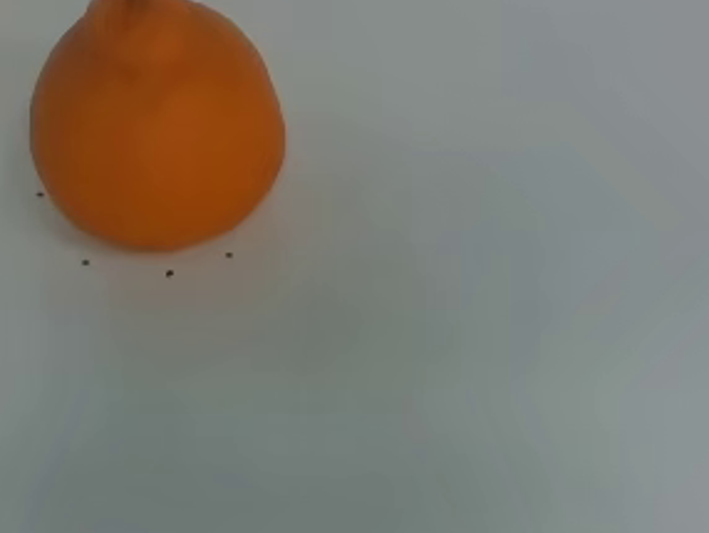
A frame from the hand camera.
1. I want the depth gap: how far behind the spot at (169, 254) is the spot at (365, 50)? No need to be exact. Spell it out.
eight centimetres
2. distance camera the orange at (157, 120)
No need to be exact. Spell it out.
forty-six centimetres
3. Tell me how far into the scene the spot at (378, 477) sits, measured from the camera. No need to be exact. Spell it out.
forty-four centimetres
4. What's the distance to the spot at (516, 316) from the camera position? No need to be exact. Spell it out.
forty-eight centimetres
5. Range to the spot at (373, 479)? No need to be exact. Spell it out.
forty-four centimetres
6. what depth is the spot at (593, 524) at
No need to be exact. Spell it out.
forty-three centimetres
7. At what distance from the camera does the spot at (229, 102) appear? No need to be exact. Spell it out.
forty-seven centimetres
